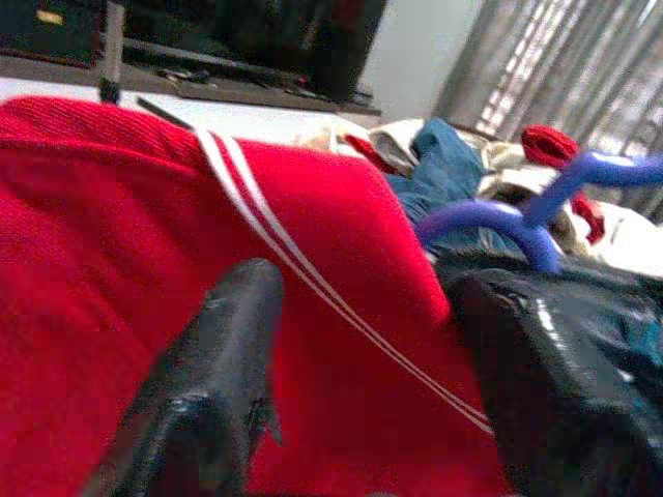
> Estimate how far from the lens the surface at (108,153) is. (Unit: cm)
10.5cm
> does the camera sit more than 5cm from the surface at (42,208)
yes
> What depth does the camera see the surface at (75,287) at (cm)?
11.7cm
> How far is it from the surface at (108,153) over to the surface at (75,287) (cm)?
4.0cm
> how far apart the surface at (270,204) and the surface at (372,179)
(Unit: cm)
2.5cm
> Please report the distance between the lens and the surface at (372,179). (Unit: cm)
10.0cm
